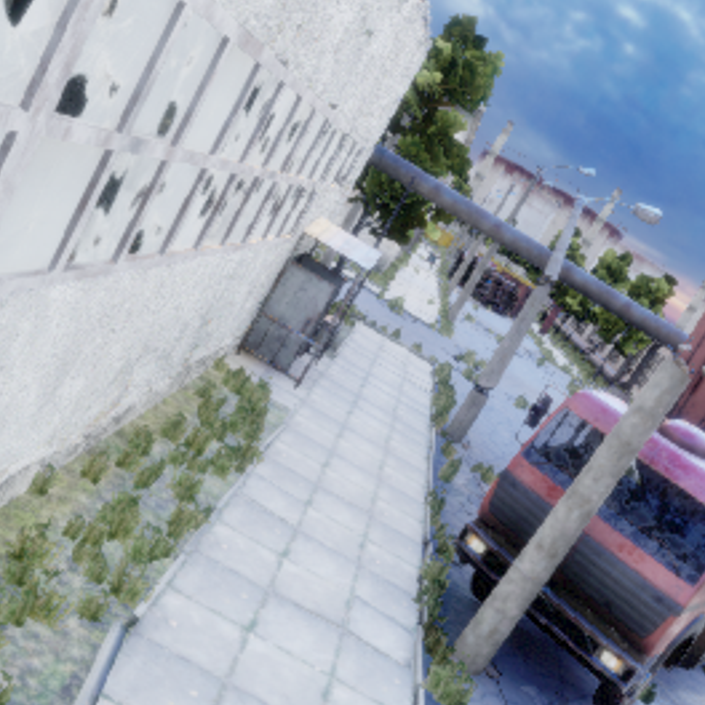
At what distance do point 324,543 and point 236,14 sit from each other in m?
7.18

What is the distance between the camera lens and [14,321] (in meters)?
6.54

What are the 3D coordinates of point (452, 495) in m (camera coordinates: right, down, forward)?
(2.10, 2.98, 17.29)

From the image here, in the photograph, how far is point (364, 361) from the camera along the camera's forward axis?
2470cm

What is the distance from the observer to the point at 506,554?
11.2 meters

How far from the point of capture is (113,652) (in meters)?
7.43

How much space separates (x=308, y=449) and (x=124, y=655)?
7.76m

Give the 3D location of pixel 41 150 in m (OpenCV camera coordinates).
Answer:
(-7.81, -5.03, 22.70)

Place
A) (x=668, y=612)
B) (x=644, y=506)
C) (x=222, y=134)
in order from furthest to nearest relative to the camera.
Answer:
1. (x=644, y=506)
2. (x=668, y=612)
3. (x=222, y=134)

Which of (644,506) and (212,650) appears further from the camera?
(644,506)

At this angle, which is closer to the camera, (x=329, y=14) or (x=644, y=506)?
(x=329, y=14)

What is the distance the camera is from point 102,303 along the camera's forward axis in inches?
325

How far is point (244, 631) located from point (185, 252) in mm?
4395

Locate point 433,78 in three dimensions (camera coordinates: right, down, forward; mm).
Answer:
(2540, -8124, 26149)

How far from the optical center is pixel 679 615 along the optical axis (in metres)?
9.78

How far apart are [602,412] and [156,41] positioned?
24.2ft

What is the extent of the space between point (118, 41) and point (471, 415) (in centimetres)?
3211

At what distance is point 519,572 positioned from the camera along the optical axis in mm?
10225

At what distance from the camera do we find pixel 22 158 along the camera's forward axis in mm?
5411

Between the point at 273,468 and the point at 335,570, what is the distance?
8.65 feet

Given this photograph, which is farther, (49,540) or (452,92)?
(452,92)

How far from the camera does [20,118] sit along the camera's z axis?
5.13 m

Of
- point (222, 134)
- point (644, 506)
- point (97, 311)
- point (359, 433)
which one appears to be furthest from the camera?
point (359, 433)
